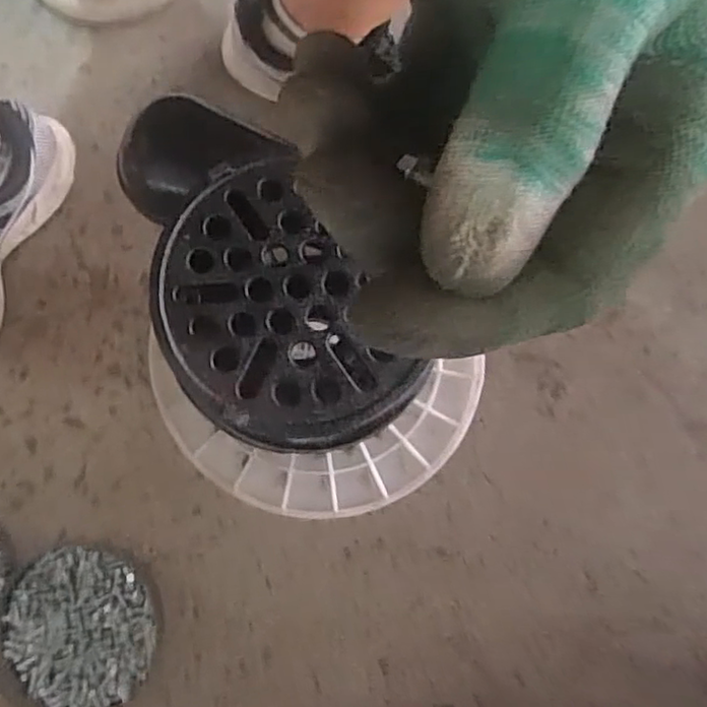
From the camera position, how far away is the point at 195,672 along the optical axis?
0.57 metres

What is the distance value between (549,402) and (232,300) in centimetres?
41.0

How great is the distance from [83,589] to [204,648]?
113 millimetres

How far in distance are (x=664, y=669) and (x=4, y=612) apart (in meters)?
0.54

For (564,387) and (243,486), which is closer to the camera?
(243,486)

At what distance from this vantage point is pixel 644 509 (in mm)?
630

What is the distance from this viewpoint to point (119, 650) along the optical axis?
0.55 metres

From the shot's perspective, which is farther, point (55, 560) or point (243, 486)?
point (55, 560)

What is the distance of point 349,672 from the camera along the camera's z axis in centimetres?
58.4

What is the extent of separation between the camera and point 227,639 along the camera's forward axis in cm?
57.4

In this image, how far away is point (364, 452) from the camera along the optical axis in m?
0.39

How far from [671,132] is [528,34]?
37mm

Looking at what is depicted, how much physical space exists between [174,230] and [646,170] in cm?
21.7

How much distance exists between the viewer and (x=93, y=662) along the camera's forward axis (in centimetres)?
54.9

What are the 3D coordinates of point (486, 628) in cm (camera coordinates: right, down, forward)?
(10.3, 22.3, 59.7)

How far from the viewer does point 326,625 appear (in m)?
0.59

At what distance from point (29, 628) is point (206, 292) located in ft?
1.33

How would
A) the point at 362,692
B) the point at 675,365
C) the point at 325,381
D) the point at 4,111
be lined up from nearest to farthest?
the point at 325,381
the point at 4,111
the point at 362,692
the point at 675,365

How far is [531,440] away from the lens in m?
0.64

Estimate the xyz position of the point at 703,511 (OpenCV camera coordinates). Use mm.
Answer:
(289, 130, 637)

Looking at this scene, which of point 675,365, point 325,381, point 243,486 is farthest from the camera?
point 675,365

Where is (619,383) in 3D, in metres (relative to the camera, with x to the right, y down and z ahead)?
(0.230, 0.024, 0.647)
